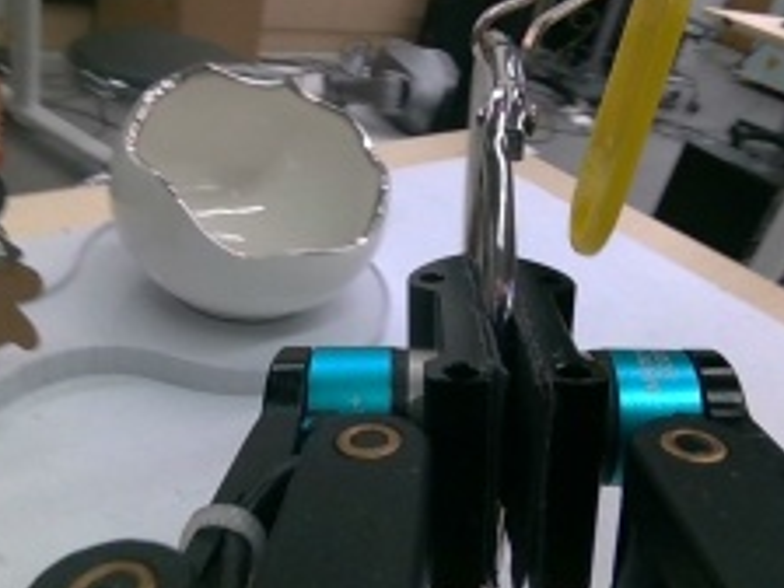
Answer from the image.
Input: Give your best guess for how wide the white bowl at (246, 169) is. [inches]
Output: around 4.9 inches
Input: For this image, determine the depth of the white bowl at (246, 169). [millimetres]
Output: around 426 millimetres
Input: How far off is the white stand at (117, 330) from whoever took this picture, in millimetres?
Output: around 351 millimetres
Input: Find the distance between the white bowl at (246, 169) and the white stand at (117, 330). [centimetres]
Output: around 12.3 centimetres
